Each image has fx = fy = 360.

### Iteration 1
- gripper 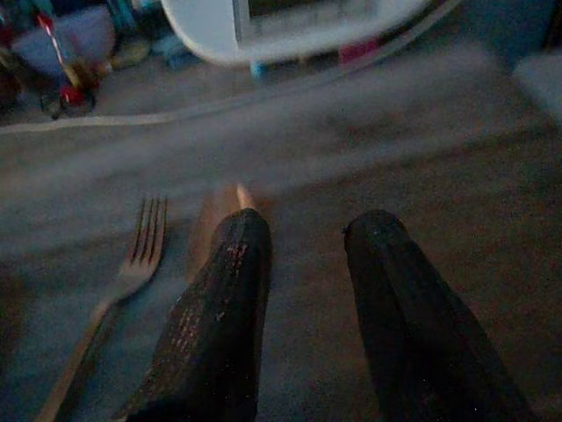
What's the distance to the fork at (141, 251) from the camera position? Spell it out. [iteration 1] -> nineteen centimetres
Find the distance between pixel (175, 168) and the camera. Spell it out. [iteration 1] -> twenty-five centimetres

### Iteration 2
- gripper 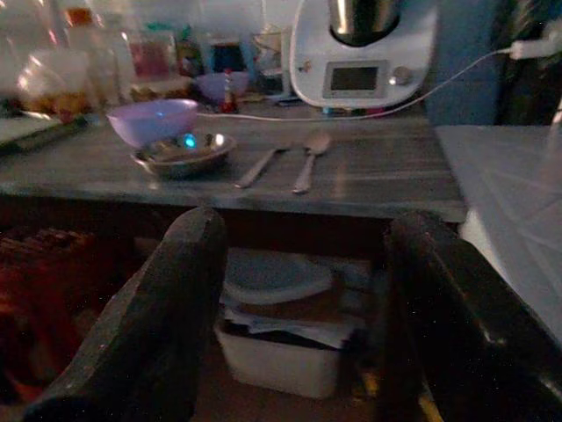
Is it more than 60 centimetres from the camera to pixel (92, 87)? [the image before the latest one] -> no
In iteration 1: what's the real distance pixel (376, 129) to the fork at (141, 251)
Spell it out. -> sixteen centimetres
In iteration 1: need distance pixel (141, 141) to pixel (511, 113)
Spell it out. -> twenty-six centimetres
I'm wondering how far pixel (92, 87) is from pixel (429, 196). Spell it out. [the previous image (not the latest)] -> forty-two centimetres
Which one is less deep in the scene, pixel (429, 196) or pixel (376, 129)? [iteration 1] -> pixel (429, 196)
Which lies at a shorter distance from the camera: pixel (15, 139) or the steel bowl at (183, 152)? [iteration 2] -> the steel bowl at (183, 152)
